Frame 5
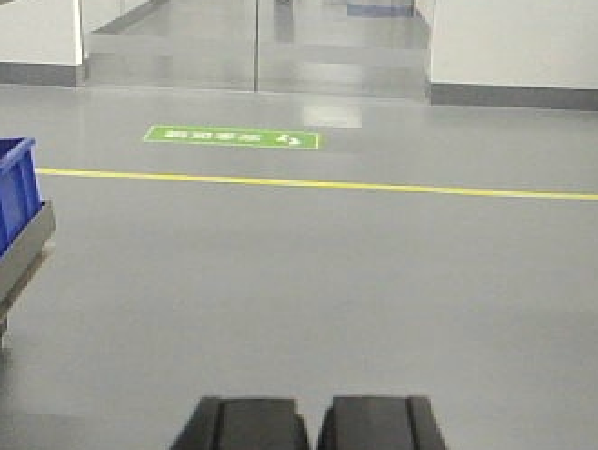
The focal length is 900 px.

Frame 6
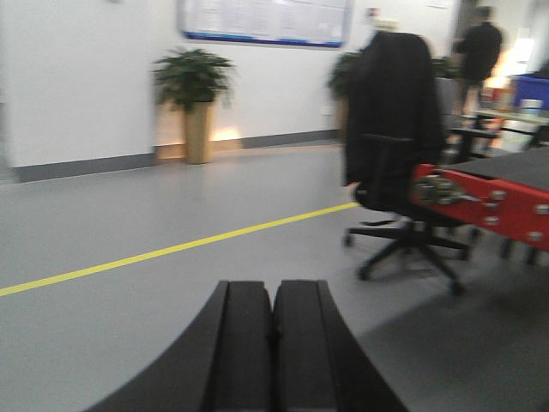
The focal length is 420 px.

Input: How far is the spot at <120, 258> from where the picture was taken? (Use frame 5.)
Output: Looks like 2.56 m.
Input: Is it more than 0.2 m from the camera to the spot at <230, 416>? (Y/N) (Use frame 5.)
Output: N
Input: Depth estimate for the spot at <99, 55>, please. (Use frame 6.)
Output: Somewhere near 2.92 m.
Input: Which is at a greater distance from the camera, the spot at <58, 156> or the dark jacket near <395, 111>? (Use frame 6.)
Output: The more distant is the spot at <58, 156>.
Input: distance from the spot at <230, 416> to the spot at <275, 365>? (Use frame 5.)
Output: They're about 1.92 m apart.
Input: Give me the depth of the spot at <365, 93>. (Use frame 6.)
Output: The spot at <365, 93> sits about 1.82 m away.
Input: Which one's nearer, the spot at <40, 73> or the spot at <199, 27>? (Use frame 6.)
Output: the spot at <40, 73>
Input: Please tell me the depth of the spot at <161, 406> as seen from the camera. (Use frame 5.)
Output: Its depth is about 1.84 m.
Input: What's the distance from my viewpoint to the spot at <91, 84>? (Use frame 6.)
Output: The camera is 2.98 m from the spot at <91, 84>.
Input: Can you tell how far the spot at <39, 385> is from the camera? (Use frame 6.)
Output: I'd estimate 1.29 m.
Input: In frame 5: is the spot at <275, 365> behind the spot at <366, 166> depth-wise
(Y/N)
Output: N
